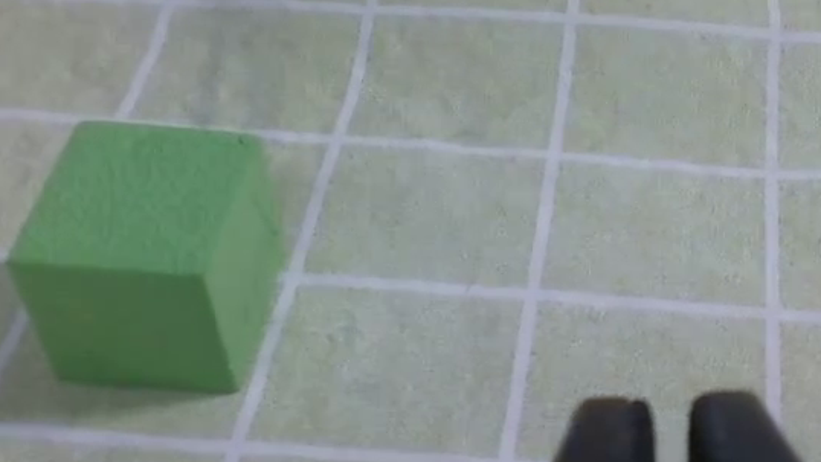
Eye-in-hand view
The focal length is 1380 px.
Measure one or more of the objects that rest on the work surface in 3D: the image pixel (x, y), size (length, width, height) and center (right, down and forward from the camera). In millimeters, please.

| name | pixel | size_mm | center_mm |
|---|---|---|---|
| green cube | [145, 256] | [37, 34, 36] | [-45, 7, 270] |

